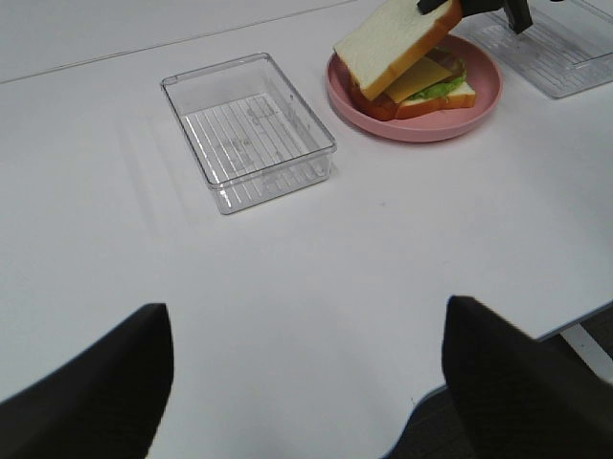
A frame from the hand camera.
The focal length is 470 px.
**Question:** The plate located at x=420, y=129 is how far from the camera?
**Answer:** 514 mm.

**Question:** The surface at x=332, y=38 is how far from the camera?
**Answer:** 683 mm.

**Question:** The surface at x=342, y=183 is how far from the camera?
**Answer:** 497 mm.

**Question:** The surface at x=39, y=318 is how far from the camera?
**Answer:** 397 mm.

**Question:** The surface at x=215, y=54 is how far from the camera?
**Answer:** 660 mm.

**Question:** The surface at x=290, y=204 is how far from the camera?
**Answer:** 479 mm.

